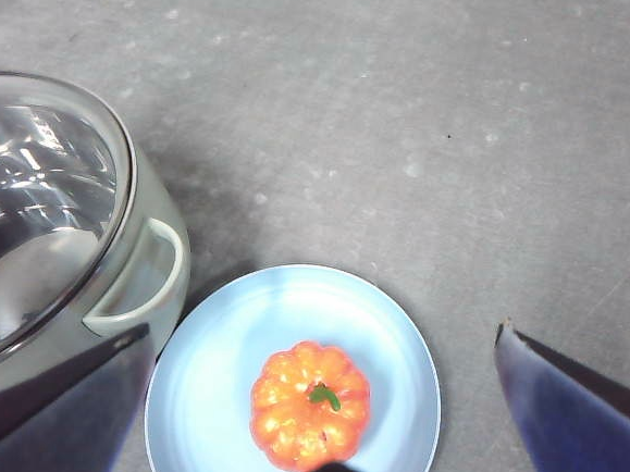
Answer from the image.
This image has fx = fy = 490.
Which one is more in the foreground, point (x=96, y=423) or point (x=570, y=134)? Point (x=96, y=423) sits closer.
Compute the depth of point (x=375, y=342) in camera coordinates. Point (x=375, y=342) sits about 371 mm away.
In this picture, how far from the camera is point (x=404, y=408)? It's roughly 346 mm from the lens.
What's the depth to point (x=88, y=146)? 365 mm or so.
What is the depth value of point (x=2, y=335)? 386 mm from the camera.
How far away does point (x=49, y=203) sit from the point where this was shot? 413 mm from the camera.
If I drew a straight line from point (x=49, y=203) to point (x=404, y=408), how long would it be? My estimate is 326 mm.
